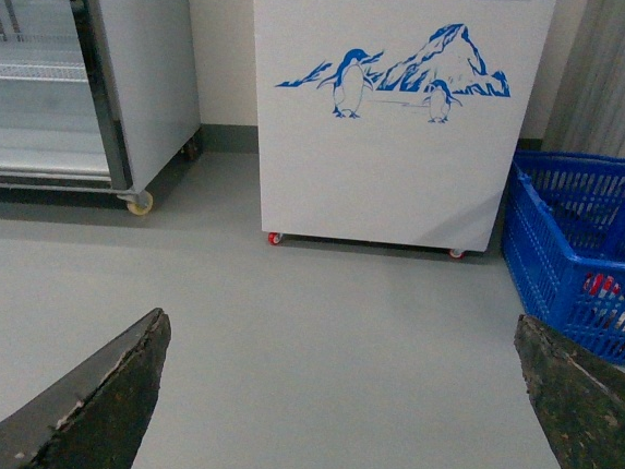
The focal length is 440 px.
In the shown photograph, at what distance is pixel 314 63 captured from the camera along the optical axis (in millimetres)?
772

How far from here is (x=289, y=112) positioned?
0.828 m

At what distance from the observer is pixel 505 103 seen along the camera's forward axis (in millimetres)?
769

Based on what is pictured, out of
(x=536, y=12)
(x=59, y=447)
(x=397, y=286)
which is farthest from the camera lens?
(x=397, y=286)

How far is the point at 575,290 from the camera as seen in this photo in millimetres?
690

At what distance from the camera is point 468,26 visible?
71.4 centimetres

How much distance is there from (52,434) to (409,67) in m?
0.793

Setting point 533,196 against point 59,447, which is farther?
point 533,196

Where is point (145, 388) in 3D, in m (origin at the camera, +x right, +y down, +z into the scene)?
(-0.034, 0.031, 0.087)

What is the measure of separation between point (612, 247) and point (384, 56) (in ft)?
2.259

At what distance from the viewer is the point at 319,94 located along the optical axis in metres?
0.805

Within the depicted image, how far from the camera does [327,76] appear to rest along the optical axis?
0.786 meters

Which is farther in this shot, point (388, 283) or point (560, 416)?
point (388, 283)

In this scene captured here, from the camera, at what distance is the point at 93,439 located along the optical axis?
0.228ft

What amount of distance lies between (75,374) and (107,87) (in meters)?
0.909

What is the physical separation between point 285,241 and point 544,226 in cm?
55.8

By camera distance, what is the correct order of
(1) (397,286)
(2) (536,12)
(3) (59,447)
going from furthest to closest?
(1) (397,286) > (2) (536,12) > (3) (59,447)

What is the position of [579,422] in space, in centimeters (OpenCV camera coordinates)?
(4.9, 3.5, 8.0)

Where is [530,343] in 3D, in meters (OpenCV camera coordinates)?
(0.047, 0.024, 0.095)

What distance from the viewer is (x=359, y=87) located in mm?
788

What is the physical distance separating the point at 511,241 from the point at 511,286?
13.4 centimetres
